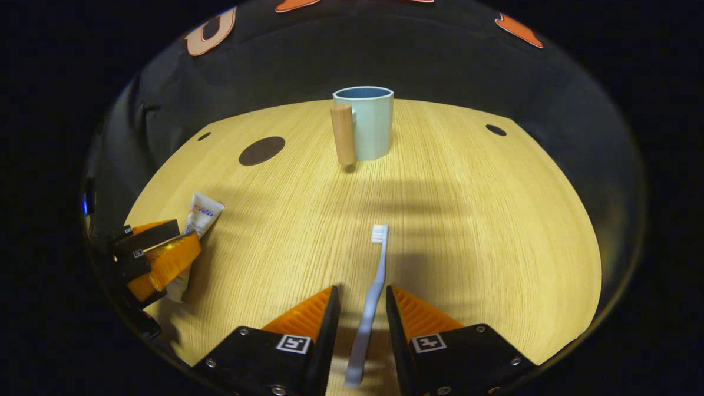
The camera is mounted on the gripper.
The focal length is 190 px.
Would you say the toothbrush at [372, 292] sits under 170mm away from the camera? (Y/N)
Y
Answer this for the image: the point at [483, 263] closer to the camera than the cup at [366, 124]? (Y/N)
Y
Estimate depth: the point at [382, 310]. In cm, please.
about 12.0cm
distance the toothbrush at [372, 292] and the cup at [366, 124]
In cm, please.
about 19.2cm
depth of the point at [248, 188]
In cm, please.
about 22.7cm
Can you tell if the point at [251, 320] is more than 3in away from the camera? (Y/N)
Y
